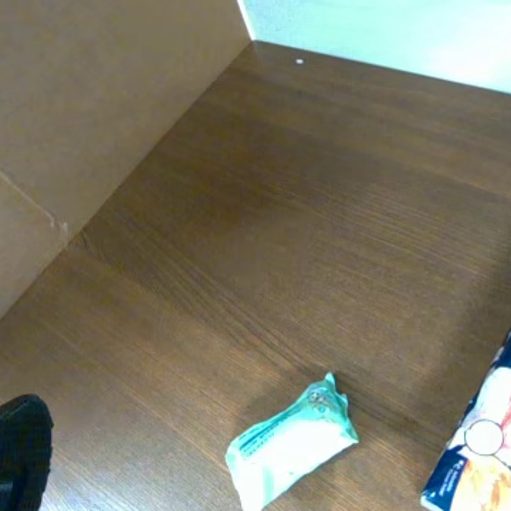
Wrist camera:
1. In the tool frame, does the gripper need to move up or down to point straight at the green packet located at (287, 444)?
Down.
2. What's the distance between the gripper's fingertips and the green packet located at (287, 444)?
About 11.9 inches.
